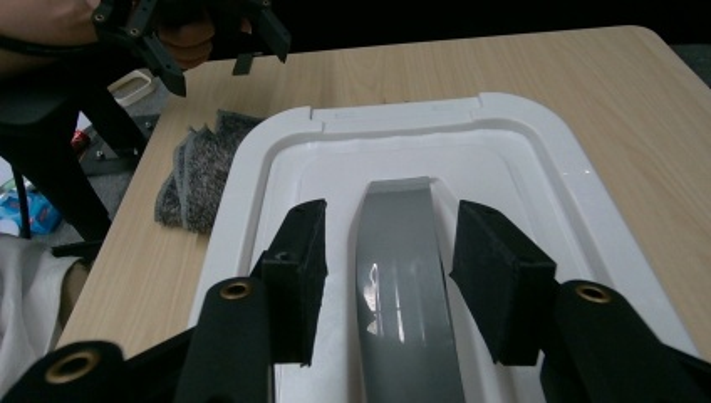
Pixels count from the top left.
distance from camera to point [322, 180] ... 18.5 centimeters
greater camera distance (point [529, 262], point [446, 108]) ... Point [446, 108]
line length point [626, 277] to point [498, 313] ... 8.6 centimeters
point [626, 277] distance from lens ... 13.1 centimeters
